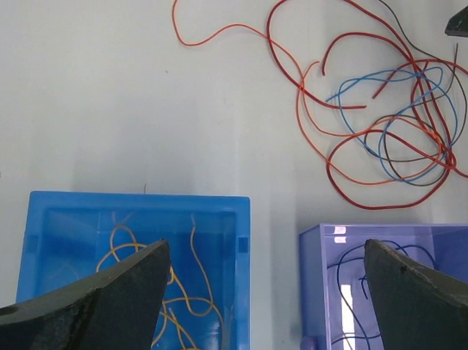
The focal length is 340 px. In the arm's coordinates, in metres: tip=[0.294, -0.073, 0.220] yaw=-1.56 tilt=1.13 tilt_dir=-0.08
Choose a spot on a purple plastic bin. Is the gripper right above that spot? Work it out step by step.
Purple plastic bin: pixel (449, 255)
Spot straight below the gripper: (242, 265)
Offset right in the image ≈ 0.237 m
Offset up in the image ≈ 0.017 m
Image right, in the arm's axes = (cos(yaw), sin(yaw)) = (cos(-1.56), sin(-1.56)) = (0.011, -1.000)
Image up, in the arm's axes = (-sin(yaw), cos(yaw)) = (1.000, 0.011)
Move = offset right · image right + offset up · image up = 0.237 · (0.011, -1.000) + 0.017 · (1.000, 0.011) = (0.020, -0.237) m
Goal = tip + move = (0.294, -0.073) + (0.020, -0.237) = (0.314, -0.310) m
Length of the move = √(0.020² + (-0.237)²) = 0.238 m
Lined up (within 0.02 m)? 0.238 ≥ 0.02, so no
